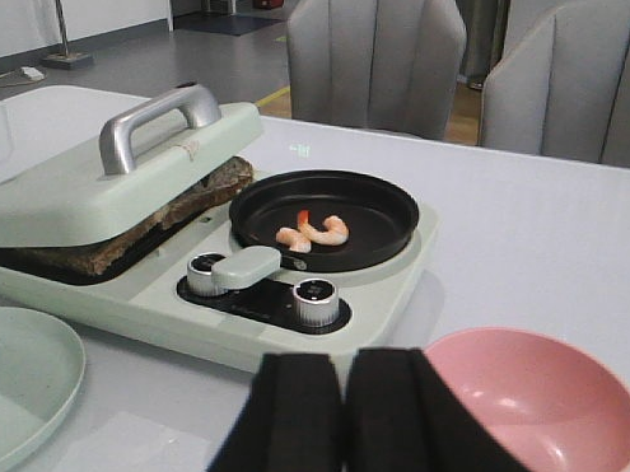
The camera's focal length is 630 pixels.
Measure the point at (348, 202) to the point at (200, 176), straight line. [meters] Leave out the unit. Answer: 0.150
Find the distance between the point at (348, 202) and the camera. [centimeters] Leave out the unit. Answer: 60.2
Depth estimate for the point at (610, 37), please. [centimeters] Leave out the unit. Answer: 120.9
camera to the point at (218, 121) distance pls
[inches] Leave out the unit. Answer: 22.2
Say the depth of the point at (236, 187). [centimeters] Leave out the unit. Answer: 60.2
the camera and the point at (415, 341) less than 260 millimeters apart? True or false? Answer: False
